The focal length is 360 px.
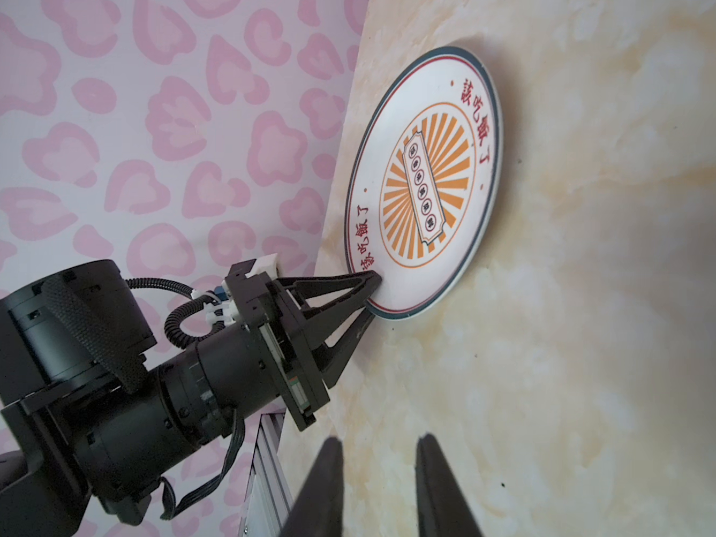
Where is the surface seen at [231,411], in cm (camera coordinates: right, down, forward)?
(-7.7, 8.2, 22.9)

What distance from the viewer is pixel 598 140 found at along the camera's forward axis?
15.5 cm

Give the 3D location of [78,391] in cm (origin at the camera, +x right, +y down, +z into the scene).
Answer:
(-15.2, 6.2, 20.7)

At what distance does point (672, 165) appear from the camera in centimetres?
12.9

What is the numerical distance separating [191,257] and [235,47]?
24.7 cm

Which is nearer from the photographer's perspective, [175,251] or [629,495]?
[629,495]

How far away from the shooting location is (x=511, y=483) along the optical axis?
0.175 metres

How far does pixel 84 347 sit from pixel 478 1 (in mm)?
315

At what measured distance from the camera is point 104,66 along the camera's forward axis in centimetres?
38.8

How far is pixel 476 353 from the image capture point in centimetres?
20.3

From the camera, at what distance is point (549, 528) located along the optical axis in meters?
0.156

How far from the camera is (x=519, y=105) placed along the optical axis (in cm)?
19.6

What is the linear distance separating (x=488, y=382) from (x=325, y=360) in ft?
0.361

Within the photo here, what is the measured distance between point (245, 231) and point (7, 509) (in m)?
0.341

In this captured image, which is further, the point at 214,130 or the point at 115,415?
the point at 214,130

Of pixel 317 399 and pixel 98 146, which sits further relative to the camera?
pixel 98 146

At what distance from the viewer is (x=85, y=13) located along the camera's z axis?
37.2cm

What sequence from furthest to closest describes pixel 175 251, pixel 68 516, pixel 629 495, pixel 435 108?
pixel 175 251, pixel 435 108, pixel 68 516, pixel 629 495

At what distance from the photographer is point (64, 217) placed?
0.404 meters

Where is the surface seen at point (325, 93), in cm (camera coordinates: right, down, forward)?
(-4.3, -22.5, 48.8)

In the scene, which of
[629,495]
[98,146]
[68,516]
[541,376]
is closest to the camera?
[629,495]

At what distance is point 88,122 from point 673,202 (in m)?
0.501

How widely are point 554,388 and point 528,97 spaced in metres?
0.143
